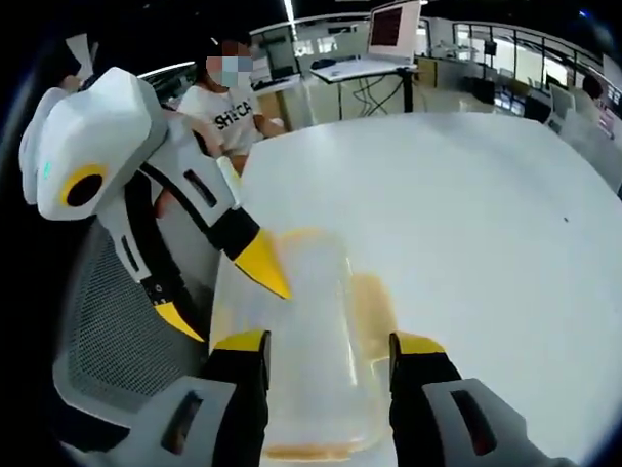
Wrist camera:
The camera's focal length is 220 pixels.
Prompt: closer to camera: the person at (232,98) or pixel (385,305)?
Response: pixel (385,305)

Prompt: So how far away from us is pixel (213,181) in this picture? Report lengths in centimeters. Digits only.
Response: 11.1

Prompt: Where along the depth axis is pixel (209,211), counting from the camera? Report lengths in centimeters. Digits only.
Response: 11.4

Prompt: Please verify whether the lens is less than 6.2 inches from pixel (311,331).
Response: no

